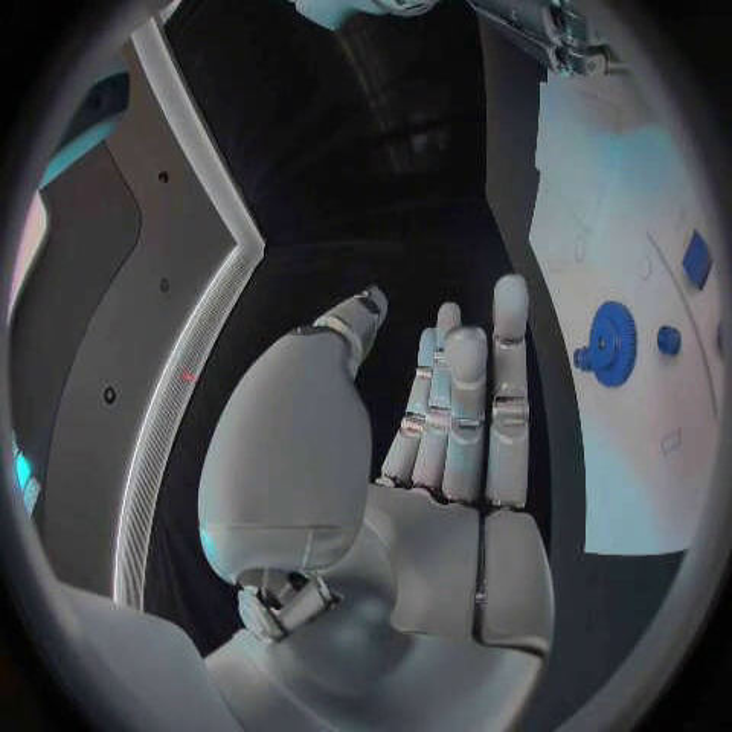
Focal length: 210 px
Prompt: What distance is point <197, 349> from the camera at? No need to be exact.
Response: 89 cm.

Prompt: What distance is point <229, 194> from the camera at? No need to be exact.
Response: 105 cm.

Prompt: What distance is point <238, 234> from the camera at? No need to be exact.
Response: 111 cm.

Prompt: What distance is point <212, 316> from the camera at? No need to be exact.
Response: 97 cm.

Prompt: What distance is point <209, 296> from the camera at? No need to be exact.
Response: 96 cm.

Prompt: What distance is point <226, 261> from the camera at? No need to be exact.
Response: 107 cm.

